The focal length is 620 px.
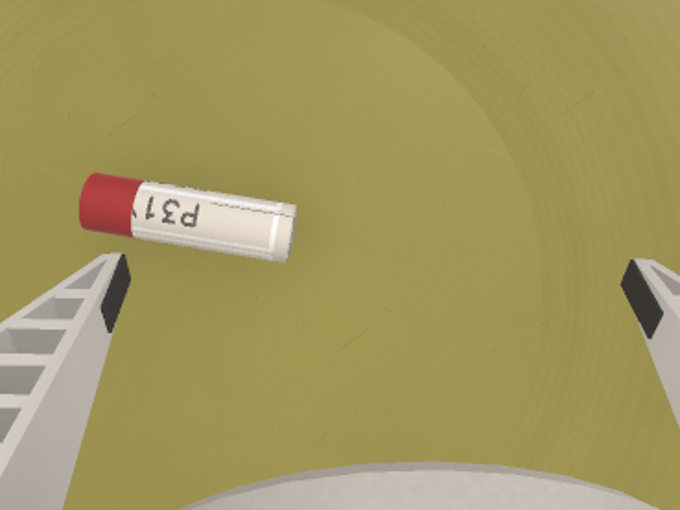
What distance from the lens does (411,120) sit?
156mm

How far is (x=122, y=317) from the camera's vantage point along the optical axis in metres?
0.160

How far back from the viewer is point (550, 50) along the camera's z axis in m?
0.148

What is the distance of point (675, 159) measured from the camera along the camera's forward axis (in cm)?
15.0

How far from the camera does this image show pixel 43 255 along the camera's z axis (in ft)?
0.518

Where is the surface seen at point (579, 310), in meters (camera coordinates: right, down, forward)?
(0.060, 0.013, 0.159)

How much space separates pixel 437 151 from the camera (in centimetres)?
15.7

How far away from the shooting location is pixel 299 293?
160 millimetres

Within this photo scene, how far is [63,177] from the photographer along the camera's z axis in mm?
156
